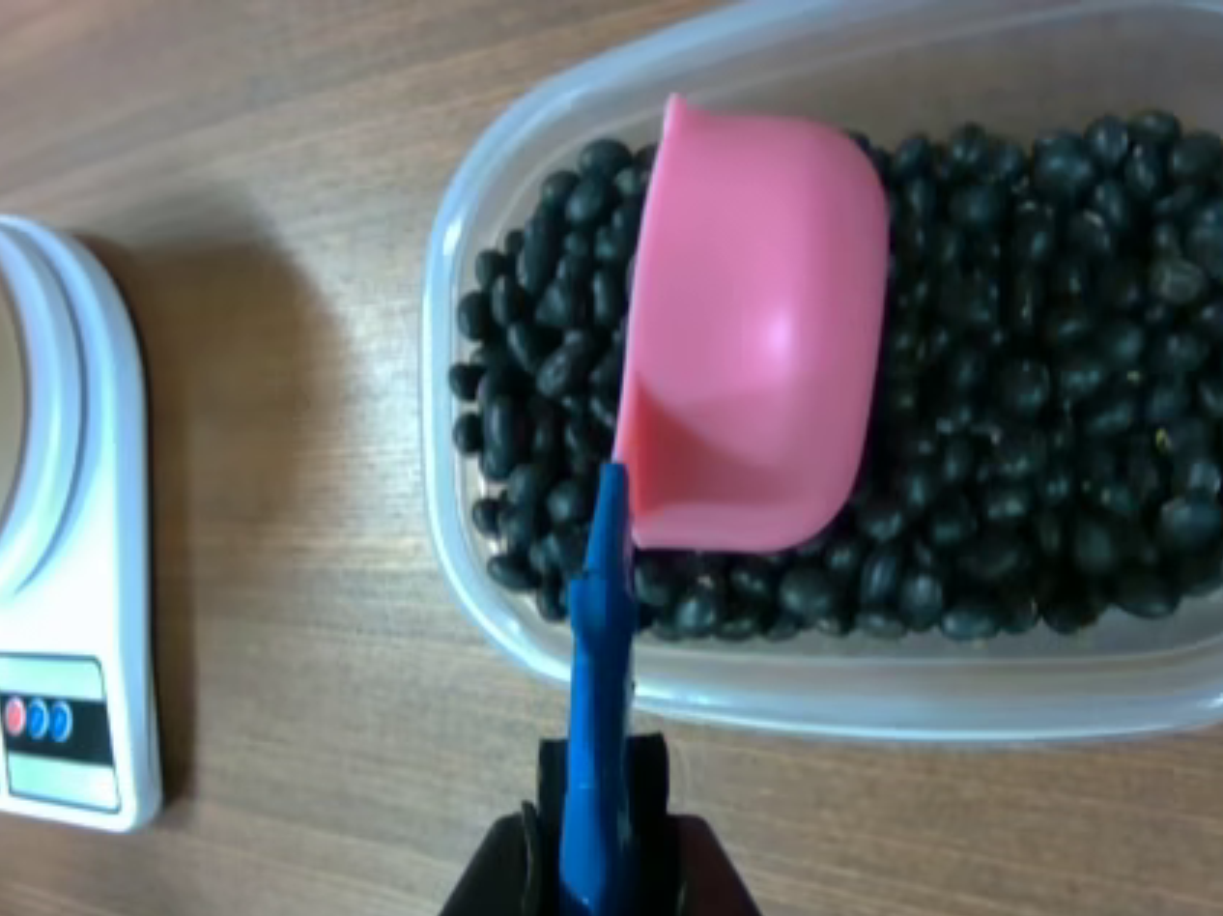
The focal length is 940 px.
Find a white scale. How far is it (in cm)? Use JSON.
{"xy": [15, 656], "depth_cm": 33.5}
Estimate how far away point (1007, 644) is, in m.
0.160
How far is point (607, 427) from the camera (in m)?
0.169
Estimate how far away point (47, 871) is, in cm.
36.2
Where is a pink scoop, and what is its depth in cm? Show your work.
Pixel: (763, 247)
Endpoints: (628, 318), (876, 345)
Apparent size = √((876 − 628)² + (345 − 318)²) = 249 px
Real size ≈ 3.7 cm
Distance from the camera = focal length × real size / apparent size = 940 × 3.7 / 249 = 14.0 cm
